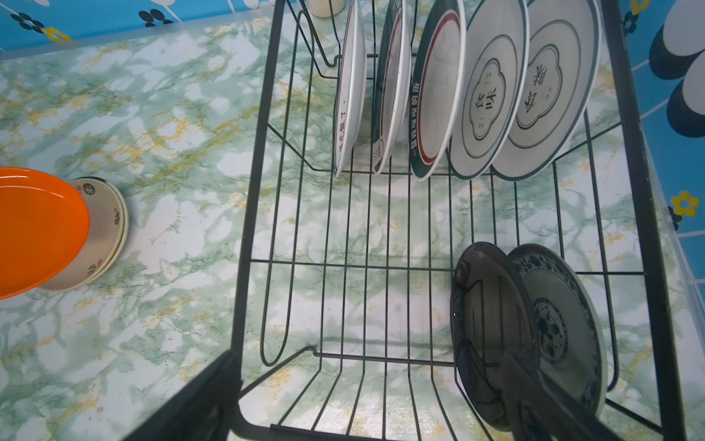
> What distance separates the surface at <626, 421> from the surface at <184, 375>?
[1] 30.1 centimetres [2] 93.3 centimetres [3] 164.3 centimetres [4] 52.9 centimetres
4
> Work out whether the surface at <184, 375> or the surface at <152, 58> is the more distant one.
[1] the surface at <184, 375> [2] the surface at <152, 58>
2
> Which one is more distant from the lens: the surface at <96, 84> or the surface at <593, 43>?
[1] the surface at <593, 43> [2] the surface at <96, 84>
2
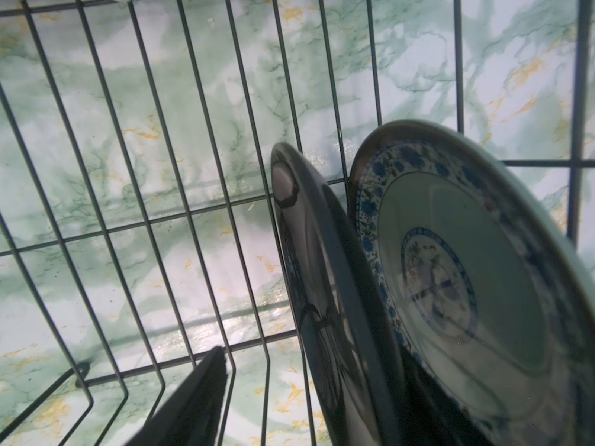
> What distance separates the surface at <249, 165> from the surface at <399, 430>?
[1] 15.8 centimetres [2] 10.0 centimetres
1
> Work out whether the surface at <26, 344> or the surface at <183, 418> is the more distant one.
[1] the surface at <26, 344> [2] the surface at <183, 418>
1
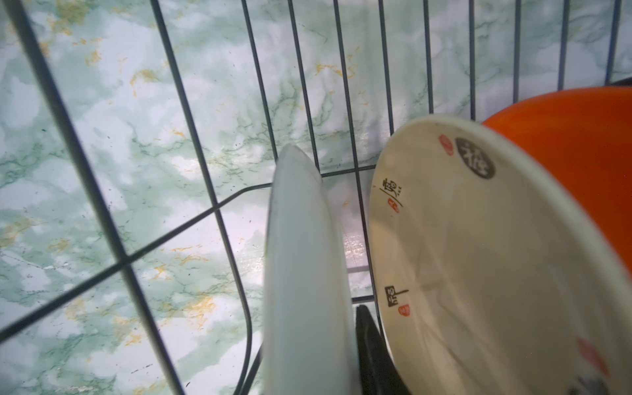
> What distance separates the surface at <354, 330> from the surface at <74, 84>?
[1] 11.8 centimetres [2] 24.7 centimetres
2
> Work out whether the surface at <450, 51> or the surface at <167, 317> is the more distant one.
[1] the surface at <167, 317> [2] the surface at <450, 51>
1
